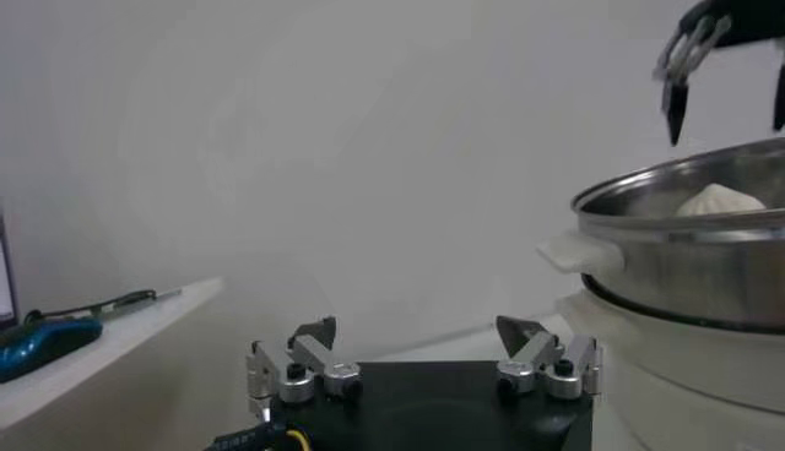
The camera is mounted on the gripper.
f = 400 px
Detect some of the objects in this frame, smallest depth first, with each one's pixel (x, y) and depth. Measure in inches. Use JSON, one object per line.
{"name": "metal steamer pot", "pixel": [629, 248], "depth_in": 11.1}
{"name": "white electric cooker", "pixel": [675, 386], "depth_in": 11.3}
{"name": "blue computer mouse", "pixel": [23, 348], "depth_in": 13.7}
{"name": "computer monitor", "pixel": [9, 316], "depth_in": 21.2}

